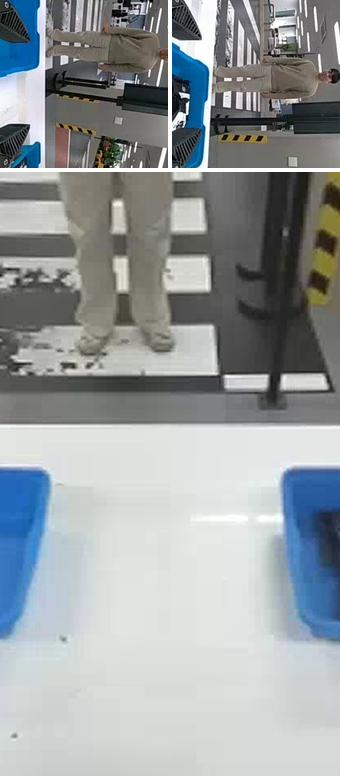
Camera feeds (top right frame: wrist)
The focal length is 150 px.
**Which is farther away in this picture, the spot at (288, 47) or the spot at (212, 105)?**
spot at (288, 47)

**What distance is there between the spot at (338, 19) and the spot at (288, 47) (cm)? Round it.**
280

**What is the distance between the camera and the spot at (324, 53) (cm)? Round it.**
583

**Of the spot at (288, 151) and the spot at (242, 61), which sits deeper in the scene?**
spot at (242, 61)

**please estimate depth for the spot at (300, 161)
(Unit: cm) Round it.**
218

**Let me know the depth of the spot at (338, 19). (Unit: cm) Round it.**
445

